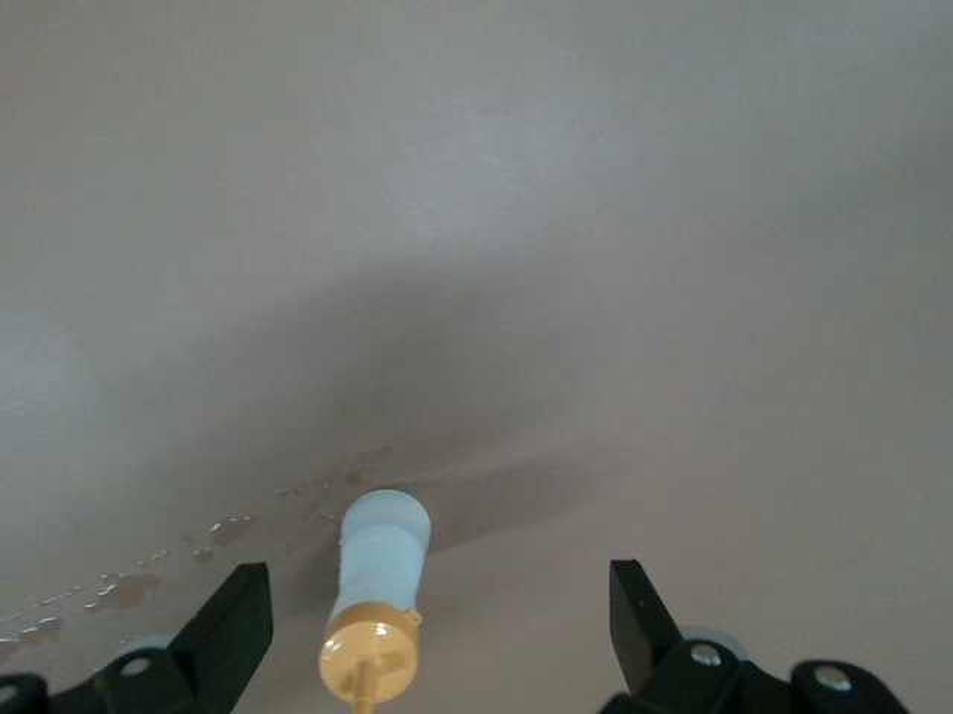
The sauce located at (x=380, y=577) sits nineteen centimetres from the gripper's fingertips.
